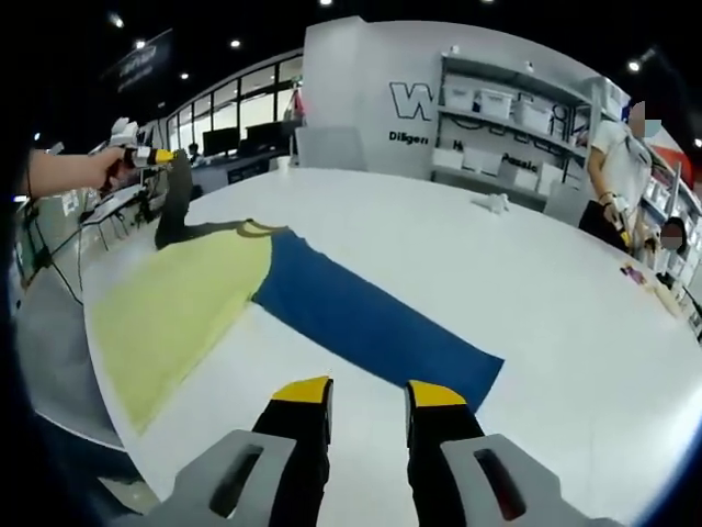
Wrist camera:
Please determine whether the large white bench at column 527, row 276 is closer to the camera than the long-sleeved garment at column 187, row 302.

no

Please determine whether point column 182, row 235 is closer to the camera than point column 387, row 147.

yes

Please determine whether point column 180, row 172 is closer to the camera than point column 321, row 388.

no

